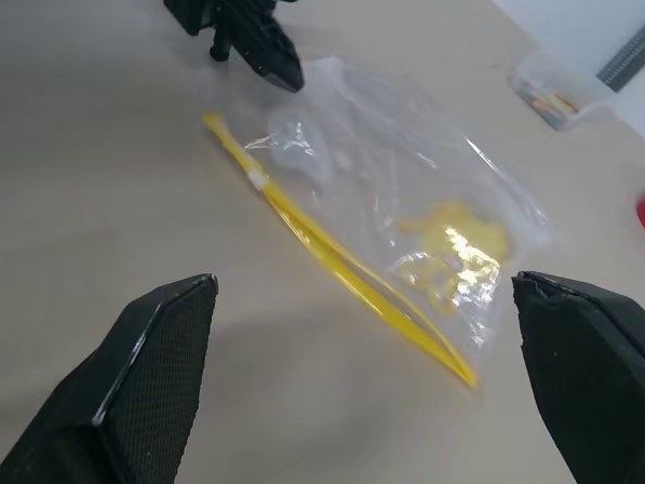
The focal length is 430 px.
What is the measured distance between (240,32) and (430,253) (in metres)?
0.197

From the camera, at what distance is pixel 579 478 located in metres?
0.072

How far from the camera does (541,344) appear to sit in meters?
0.086

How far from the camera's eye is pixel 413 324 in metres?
0.248

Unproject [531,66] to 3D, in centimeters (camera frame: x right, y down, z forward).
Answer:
(27.6, -23.2, 55.9)

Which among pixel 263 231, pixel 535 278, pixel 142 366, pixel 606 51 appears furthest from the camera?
pixel 606 51

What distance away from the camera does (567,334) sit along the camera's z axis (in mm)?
76

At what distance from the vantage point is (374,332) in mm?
235

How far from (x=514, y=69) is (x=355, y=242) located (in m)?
0.459

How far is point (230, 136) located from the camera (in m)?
0.277

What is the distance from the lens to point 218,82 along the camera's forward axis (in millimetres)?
305

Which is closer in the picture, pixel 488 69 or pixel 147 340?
pixel 147 340

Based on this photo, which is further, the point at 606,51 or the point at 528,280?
the point at 606,51

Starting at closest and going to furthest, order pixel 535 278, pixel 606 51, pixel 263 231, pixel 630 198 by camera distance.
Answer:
pixel 535 278, pixel 263 231, pixel 630 198, pixel 606 51

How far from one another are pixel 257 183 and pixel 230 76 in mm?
102

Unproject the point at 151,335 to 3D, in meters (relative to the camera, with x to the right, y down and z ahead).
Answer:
(-0.027, 0.015, 0.068)

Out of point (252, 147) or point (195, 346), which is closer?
point (195, 346)

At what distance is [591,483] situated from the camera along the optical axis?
0.069 meters

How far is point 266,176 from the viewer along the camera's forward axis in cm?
27.0

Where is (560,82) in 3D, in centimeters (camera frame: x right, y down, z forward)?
(32.1, -21.5, 57.0)

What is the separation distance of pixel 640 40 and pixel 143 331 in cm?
97.9

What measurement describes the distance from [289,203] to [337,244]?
3.9 centimetres

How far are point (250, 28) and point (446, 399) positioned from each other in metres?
0.260
